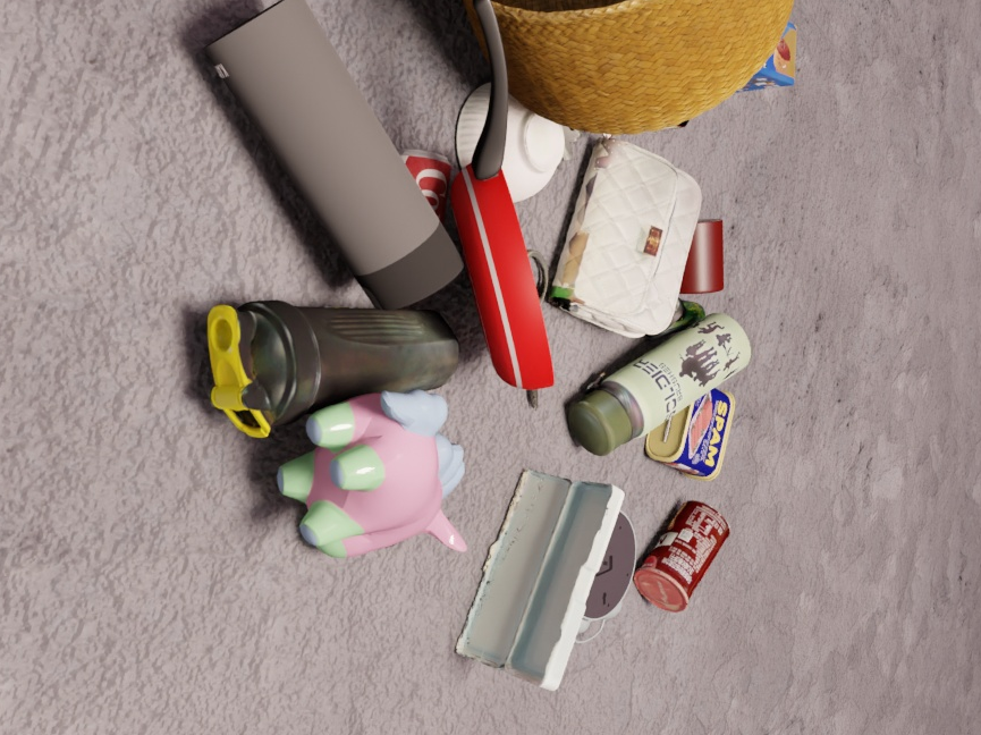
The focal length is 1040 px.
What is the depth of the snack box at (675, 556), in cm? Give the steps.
Edge pixels: (709, 506), (651, 604)
Physical size across the line of sight ≈ 13.8 cm
Size in pixels = √((709 - 651)² + (604 - 506)²) = 114 px
Depth = focal length · physical size / size in pixels = 1040 · 13.8 / 114 = 125.9 cm
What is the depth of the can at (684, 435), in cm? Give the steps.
Edge pixels: (710, 391), (709, 480)
Physical size across the line of sight ≈ 10.9 cm
Size in pixels = √((710 - 709)² + (480 - 391)²) = 89 px
Depth = focal length · physical size / size in pixels = 1040 · 10.9 / 89 = 127.4 cm
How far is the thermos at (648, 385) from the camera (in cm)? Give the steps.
Edge pixels: (572, 439), (744, 330)
Physical size across the line of sight ≈ 22.8 cm
Size in pixels = √((744 - 572)² + (439 - 330)²) = 204 px
Depth = focal length · physical size / size in pixels = 1040 · 22.8 / 204 = 116.2 cm
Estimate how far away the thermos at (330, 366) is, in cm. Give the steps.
Edge pixels: (210, 370), (458, 356)
Physical size across the line of sight ≈ 19.9 cm
Size in pixels = √((458 - 210)² + (370 - 356)²) = 248 px
Depth = focal length · physical size / size in pixels = 1040 · 19.9 / 248 = 83.5 cm
